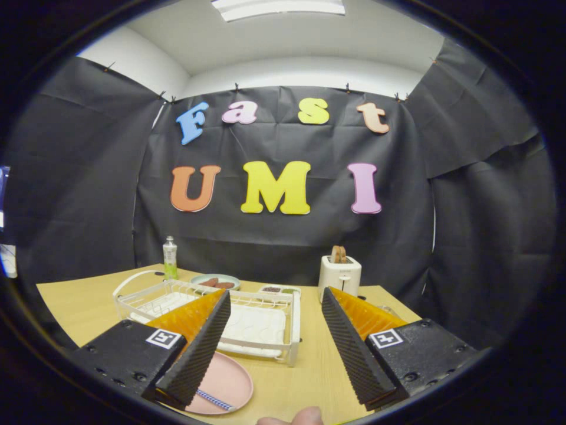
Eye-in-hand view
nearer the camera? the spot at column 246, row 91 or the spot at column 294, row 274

spot at column 294, row 274

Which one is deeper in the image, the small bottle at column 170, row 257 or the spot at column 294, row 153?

spot at column 294, row 153

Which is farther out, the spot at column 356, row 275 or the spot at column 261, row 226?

spot at column 261, row 226

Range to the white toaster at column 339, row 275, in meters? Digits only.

0.523

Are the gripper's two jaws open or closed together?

The two jaws are open, with a gap between them.

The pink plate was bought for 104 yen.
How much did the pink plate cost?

104 yen

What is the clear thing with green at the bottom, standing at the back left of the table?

It is a bottle with green liquid in it.

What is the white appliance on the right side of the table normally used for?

Toasting bread

